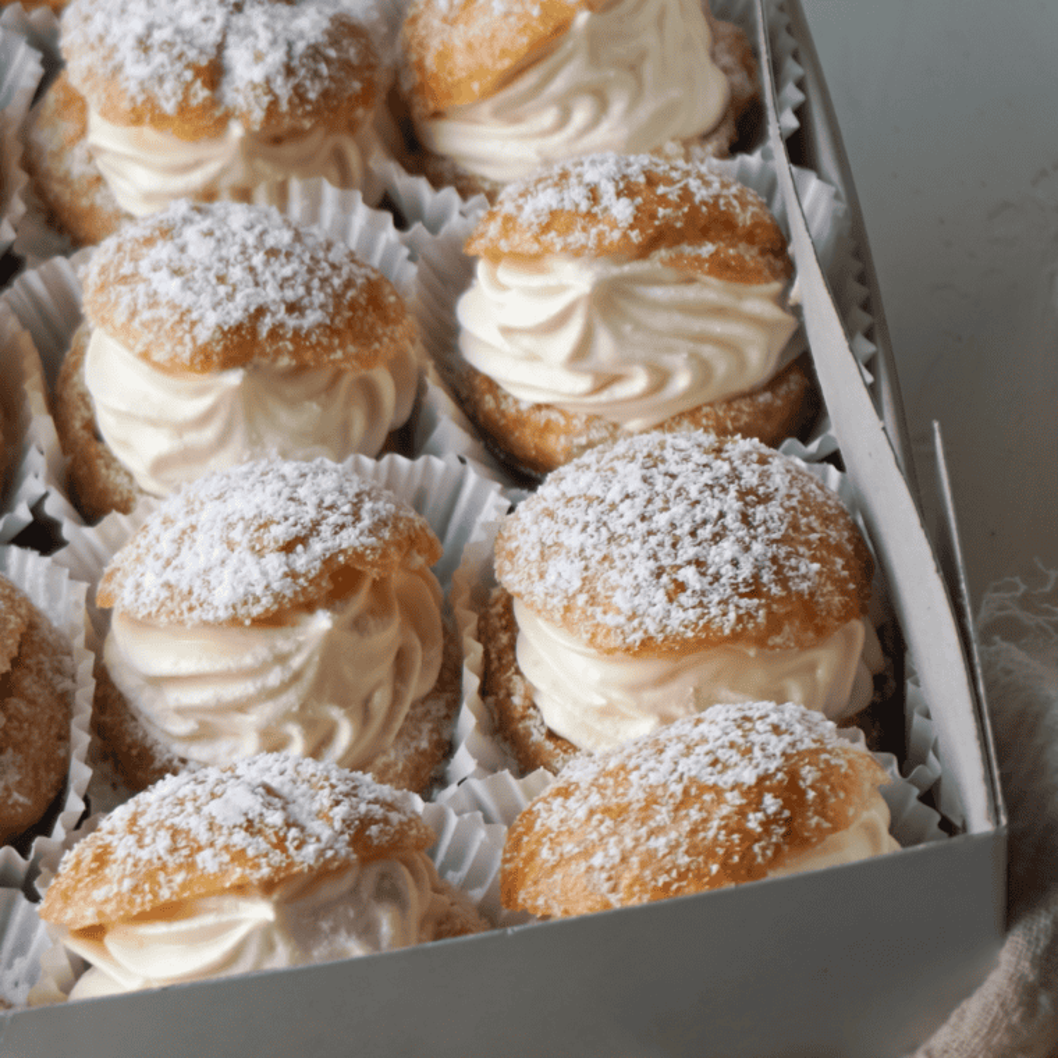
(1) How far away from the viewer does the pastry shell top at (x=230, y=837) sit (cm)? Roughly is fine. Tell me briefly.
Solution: Looks like 27 centimetres.
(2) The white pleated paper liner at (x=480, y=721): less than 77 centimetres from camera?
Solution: Yes
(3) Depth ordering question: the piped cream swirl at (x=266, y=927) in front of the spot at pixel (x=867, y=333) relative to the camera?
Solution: Yes
